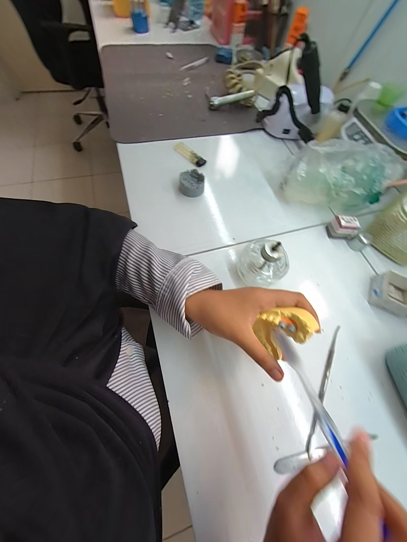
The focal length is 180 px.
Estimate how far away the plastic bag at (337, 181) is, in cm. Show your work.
Edge pixels: (290, 164), (402, 177)
Real span parallel to the image plane ≈ 21.1 cm
Apparent span = √((402 − 290)² + (177 − 164)²) = 113 px
Depth = focal length × real span / apparent span = 180 × 21.1 / 113 = 33.6 cm
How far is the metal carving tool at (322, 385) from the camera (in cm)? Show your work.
Edge pixels: (338, 325), (307, 456)
Real span parallel to the image plane ≈ 18.6 cm
Apparent span = √((338 − 307)² + (456 − 325)²) = 135 px
Depth = focal length × real span / apparent span = 180 × 18.6 / 135 = 24.8 cm
